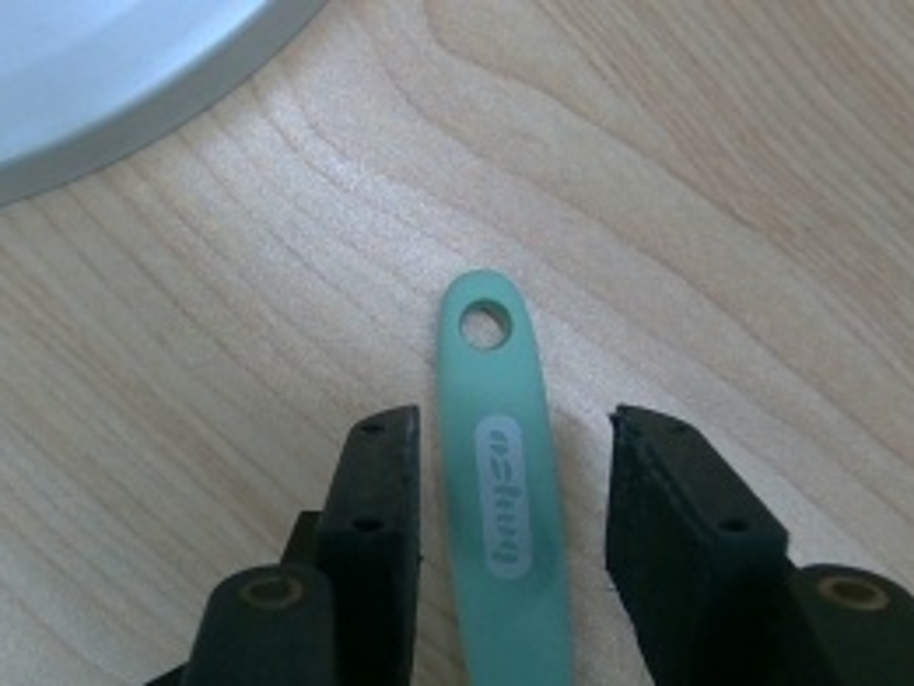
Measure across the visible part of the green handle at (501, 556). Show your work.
Real span ≈ 1.7 cm
Endpoints: (454, 561), (562, 551)
Span in the image = sqrt((562 - 454)^2 + (561 - 551)^2) = 108 px
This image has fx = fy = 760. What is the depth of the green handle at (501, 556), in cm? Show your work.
Distance = focal length * real span / span in the image = 760 * 1.7 / 108 = 12.0 cm
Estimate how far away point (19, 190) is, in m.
0.117
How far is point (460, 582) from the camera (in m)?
0.119
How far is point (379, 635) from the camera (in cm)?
7.5
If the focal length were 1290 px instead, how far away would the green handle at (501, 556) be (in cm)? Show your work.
Distance = focal length * real span / span in the image = 1290 * 1.7 / 108 = 20.3 cm
